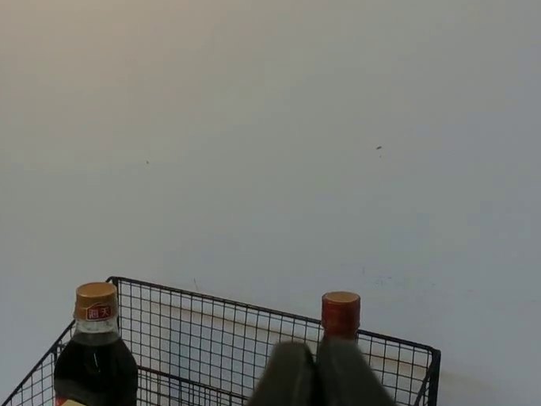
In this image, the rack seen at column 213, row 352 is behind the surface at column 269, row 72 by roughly 4.4 inches.
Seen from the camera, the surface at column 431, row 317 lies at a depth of 25.3 inches.
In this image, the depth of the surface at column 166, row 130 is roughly 29.1 inches.
